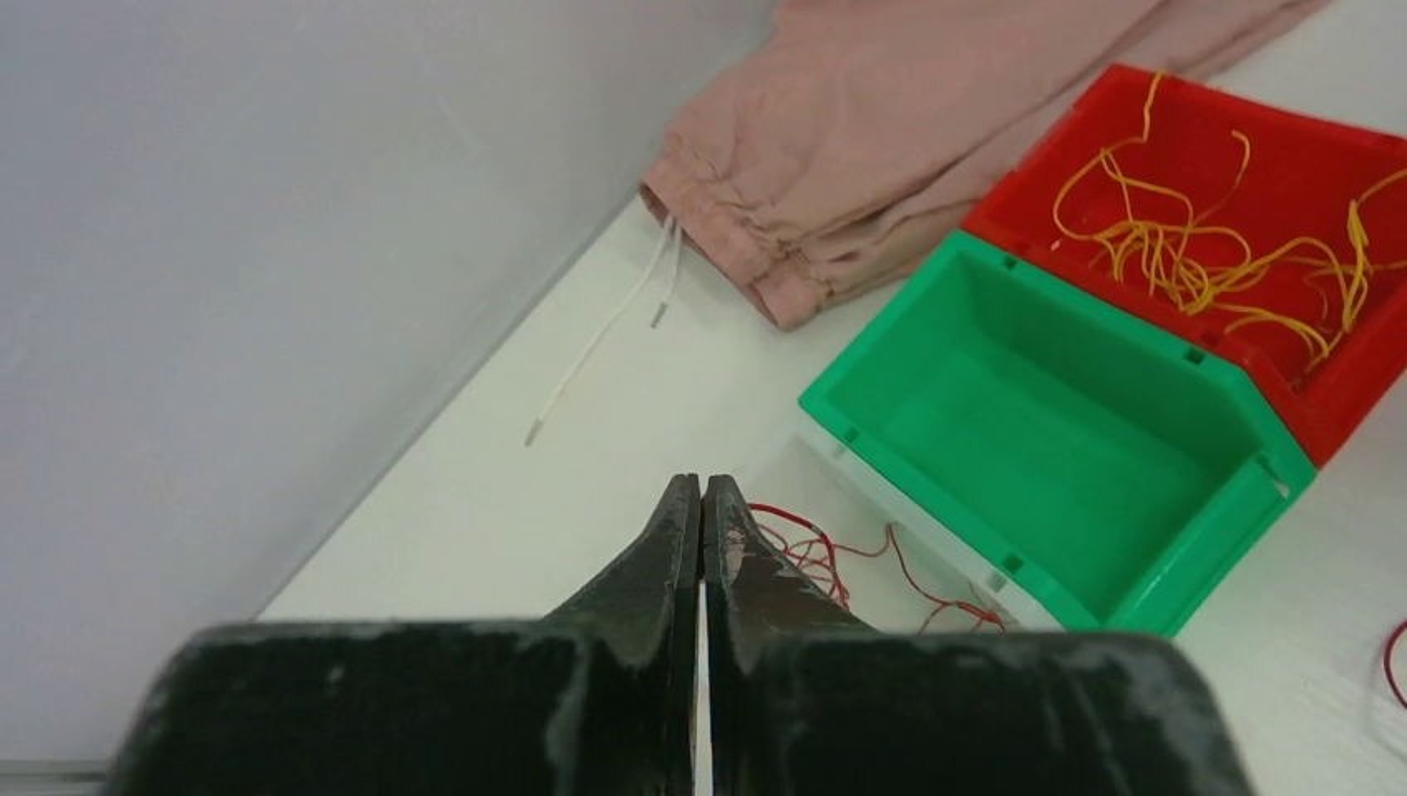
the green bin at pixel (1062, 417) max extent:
18.0cm.
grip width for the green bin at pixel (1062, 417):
12.0cm.
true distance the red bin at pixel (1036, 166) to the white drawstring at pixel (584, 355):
32.2cm.
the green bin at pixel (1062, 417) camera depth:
37.1cm.
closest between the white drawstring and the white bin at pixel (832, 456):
The white bin.
